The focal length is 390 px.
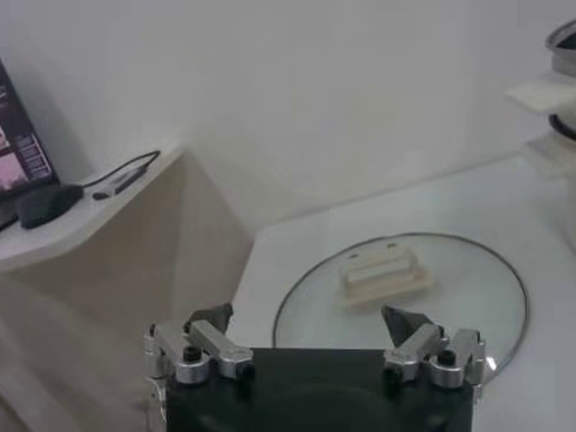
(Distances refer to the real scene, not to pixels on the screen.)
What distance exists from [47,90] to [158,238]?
0.337 meters

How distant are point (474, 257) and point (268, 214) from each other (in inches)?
15.64

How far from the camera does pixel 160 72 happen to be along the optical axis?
65.4 cm

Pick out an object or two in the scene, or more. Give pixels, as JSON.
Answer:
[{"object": "glass lid", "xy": [468, 264]}]

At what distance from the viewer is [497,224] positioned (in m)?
0.497

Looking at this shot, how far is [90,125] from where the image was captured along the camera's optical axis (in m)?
0.713

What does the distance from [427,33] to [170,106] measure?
1.429 ft

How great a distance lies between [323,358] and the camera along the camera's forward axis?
6.57 inches

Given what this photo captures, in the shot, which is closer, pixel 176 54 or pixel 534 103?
pixel 534 103

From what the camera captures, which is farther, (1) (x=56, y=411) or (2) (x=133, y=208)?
(1) (x=56, y=411)

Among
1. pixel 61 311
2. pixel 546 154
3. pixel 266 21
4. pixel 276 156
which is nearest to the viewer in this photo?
pixel 546 154

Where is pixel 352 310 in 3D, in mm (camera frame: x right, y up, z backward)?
(76, -112, -455)

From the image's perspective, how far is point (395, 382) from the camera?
150 mm

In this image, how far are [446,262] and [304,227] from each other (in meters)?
0.281

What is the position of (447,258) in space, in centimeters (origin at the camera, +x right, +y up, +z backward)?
(19.8, -5.3, -47.4)

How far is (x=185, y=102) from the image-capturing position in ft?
2.204

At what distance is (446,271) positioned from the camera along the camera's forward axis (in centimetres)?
45.6

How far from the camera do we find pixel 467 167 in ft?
2.152
